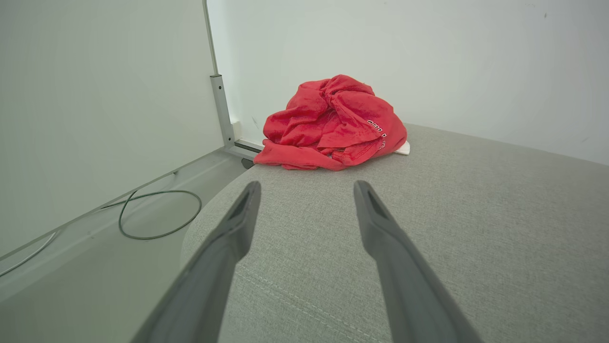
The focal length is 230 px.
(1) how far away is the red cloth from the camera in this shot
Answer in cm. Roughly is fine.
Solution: approx. 38 cm
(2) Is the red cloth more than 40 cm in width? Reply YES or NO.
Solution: NO
